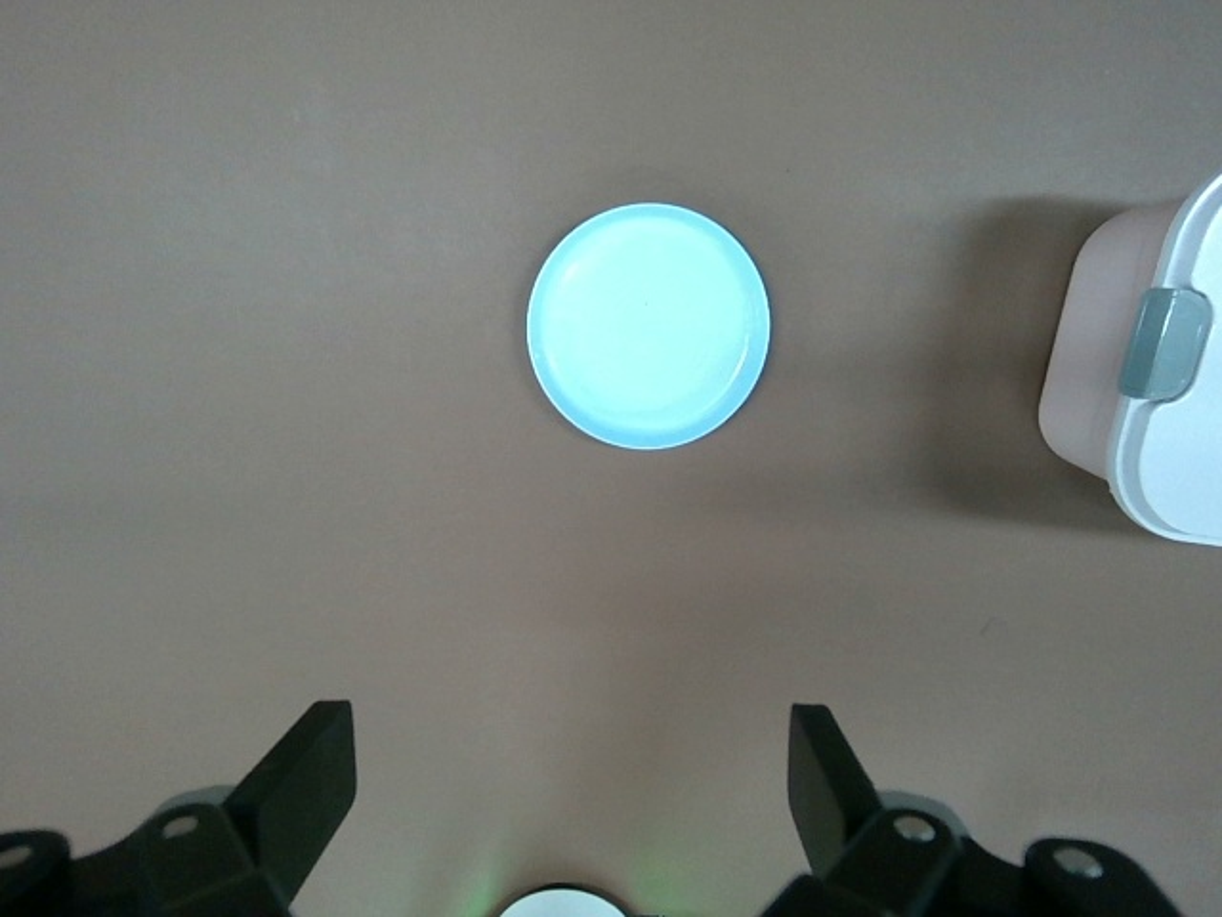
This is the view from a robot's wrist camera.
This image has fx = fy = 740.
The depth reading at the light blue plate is 570 mm.
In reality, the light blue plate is 184 mm wide.
